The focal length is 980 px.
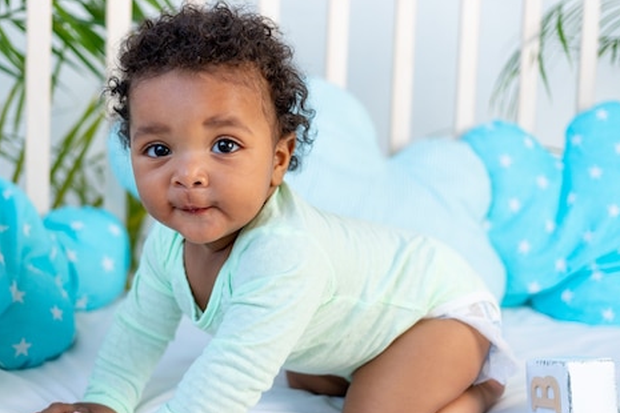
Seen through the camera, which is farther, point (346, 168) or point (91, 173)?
point (91, 173)

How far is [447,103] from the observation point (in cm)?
232

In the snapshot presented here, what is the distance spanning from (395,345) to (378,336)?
0.03 m

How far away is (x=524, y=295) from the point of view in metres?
1.53

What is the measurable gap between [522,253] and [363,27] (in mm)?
865

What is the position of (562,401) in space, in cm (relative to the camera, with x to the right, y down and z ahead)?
(23, 18, 92)

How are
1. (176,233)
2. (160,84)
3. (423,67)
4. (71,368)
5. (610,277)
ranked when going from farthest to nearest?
1. (423,67)
2. (610,277)
3. (71,368)
4. (176,233)
5. (160,84)

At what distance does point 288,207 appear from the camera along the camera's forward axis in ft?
3.13

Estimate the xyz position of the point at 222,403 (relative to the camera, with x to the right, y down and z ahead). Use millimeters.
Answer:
(-75, 168, 833)

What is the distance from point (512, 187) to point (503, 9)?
2.84 ft

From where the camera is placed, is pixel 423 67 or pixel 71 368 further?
pixel 423 67

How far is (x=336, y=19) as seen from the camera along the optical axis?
1.65 metres

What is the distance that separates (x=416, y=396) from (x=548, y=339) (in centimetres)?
42

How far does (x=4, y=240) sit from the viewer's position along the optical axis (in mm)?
1236

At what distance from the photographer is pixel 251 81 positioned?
879 mm

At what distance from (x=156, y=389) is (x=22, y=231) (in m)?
0.30

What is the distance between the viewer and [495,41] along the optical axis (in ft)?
7.63

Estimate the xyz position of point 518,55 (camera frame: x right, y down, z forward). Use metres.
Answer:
(0.42, -0.31, 2.01)

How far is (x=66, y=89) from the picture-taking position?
2108 millimetres

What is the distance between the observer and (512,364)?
1078 millimetres

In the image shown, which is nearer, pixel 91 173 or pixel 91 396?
pixel 91 396

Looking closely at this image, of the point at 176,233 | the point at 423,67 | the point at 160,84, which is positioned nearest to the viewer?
the point at 160,84

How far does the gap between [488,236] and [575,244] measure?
0.14 metres
